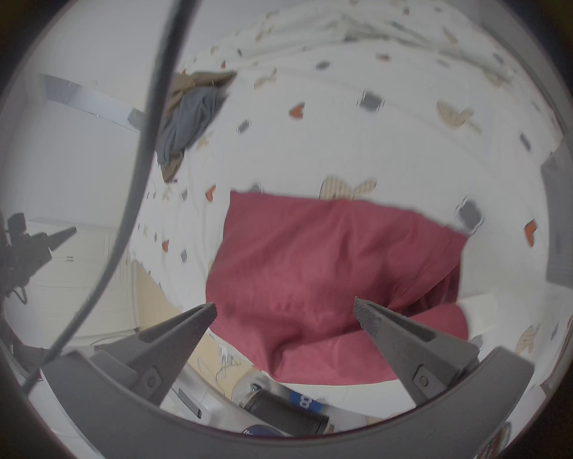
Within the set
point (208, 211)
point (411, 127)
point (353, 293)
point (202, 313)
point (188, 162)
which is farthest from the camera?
point (188, 162)

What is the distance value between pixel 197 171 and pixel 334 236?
1.419 feet

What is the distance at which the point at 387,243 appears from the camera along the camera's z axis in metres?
0.13

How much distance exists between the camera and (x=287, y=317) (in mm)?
164

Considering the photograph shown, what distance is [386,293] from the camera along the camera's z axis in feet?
0.42

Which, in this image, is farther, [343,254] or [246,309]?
[246,309]

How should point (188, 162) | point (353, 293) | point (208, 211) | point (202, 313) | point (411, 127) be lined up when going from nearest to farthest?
point (202, 313) → point (353, 293) → point (411, 127) → point (208, 211) → point (188, 162)

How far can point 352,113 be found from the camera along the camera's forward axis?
0.21 m

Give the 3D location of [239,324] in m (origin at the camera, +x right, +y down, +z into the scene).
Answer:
(-0.059, 0.119, 0.173)

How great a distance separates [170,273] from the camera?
0.41m

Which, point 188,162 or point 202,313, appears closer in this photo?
point 202,313

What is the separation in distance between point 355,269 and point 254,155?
0.28m

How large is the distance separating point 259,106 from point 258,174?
8.00 inches

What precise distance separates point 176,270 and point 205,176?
286mm

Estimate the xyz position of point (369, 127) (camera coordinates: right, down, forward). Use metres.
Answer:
(0.133, -0.163, 0.200)

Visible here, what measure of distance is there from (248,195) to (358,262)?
0.18 m

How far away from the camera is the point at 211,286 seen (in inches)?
8.60

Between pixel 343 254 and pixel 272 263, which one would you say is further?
pixel 272 263

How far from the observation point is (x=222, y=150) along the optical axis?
14.02 inches

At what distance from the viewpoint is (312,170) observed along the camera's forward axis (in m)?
0.24

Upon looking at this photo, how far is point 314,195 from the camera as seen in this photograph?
9.08 inches

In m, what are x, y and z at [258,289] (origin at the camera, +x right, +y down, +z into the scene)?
(-0.034, 0.072, 0.183)

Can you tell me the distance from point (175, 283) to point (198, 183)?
306 millimetres
